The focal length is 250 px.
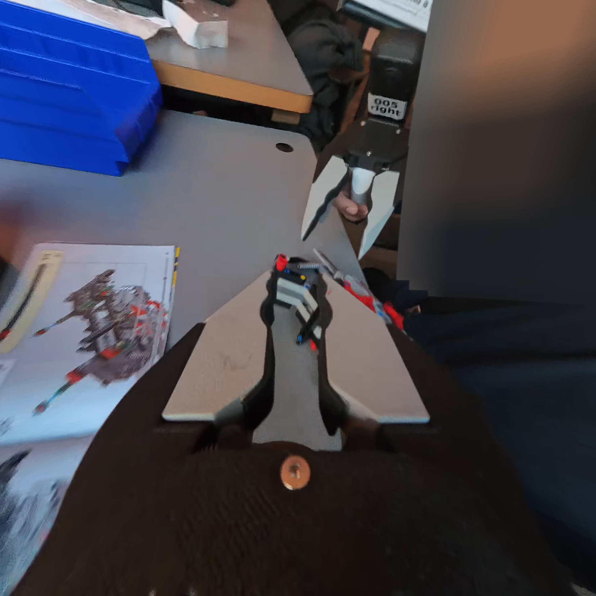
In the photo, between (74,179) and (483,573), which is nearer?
(483,573)

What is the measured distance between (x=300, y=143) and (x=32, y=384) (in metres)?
0.549

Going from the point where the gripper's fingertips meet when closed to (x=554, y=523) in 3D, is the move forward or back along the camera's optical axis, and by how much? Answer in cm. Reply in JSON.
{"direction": "forward", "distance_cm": 3.9}

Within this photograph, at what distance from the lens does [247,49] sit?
0.568 m

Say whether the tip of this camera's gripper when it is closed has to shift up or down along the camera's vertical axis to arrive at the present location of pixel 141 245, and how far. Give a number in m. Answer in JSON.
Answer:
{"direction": "up", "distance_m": 0.045}

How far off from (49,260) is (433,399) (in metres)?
0.342

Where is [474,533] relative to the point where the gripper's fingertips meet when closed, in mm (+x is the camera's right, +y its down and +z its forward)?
(30, 55, -110)

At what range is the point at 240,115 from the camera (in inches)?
21.37

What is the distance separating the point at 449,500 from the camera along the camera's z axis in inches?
1.81

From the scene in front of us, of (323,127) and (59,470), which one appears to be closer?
(59,470)

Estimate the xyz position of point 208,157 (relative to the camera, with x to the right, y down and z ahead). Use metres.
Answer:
(-0.148, -0.231, 0.412)

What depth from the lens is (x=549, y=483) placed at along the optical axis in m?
0.189

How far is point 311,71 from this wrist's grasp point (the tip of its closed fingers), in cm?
110.6

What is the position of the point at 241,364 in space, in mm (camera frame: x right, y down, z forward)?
(-17, 21, 78)

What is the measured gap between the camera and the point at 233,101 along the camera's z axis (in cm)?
50.3

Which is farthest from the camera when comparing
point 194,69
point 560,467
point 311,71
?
point 311,71

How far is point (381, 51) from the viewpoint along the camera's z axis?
7.99 inches

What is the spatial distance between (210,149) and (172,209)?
173 mm

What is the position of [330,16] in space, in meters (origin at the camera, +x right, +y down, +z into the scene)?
(0.122, -1.068, 0.950)

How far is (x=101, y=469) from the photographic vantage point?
54 mm

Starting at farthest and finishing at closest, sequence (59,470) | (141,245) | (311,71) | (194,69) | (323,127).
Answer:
(323,127)
(311,71)
(194,69)
(141,245)
(59,470)

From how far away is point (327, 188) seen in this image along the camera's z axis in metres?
0.269

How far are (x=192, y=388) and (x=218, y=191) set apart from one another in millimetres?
360

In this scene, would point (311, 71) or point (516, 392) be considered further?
point (311, 71)

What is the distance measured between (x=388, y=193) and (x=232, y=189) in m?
0.235

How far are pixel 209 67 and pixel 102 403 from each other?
0.566 metres

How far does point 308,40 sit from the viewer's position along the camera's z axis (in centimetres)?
89.4
